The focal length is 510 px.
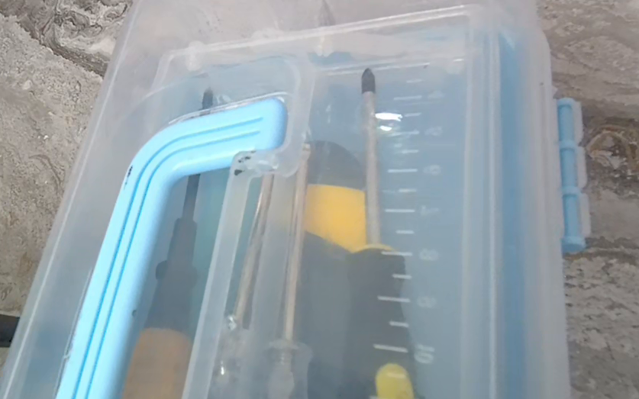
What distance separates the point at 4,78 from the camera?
410 millimetres

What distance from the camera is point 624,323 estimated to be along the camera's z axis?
0.745ft

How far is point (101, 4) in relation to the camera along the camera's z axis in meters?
0.416

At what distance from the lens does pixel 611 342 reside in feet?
0.737

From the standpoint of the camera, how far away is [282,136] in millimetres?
138

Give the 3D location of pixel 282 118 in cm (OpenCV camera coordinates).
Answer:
(-1.1, -2.0, 13.8)

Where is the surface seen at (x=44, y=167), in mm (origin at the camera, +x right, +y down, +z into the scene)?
(-205, -23, 347)

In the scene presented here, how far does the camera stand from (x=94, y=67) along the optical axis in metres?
0.382

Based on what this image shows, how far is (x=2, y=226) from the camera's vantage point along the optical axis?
0.331 m

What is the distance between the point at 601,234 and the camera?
0.798 feet
